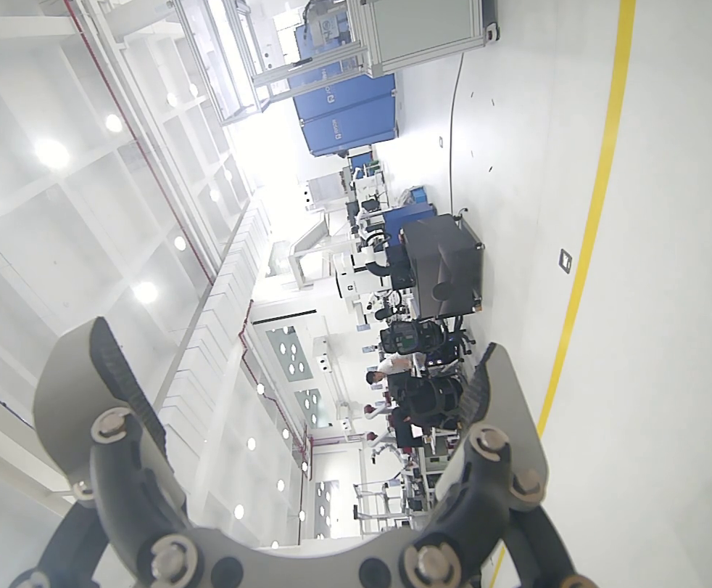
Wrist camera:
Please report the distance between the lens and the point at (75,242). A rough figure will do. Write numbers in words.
four hundred centimetres
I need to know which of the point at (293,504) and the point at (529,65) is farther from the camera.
the point at (293,504)
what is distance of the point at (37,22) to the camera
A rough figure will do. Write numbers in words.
three hundred sixty-three centimetres
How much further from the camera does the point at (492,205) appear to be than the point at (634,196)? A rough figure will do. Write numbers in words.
one hundred forty-seven centimetres
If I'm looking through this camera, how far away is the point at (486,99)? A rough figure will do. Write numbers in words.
two hundred forty-nine centimetres
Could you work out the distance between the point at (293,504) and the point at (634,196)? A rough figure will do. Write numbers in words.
eight hundred eleven centimetres
